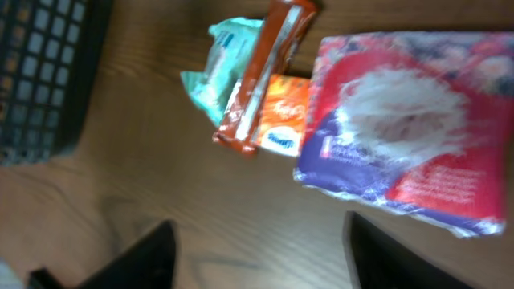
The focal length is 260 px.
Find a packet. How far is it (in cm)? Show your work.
Location: (207, 84)
Opposite edges: (196, 105), (238, 17)
Size in the image = √((238 − 196)² + (105 − 17)²) = 98 px
Actual size ≈ 10.6 cm
Distance from the camera = focal length × actual size / size in the image = 260 × 10.6 / 98 = 28.1 cm
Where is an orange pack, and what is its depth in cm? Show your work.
Location: (286, 101)
Opposite edges: (276, 152), (292, 77)
Size in the image = √((292 − 276)² + (152 − 77)²) = 77 px
Actual size ≈ 7.1 cm
Distance from the camera = focal length × actual size / size in the image = 260 × 7.1 / 77 = 24.0 cm
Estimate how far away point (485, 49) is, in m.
0.15
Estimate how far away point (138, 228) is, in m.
0.37
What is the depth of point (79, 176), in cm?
46.2
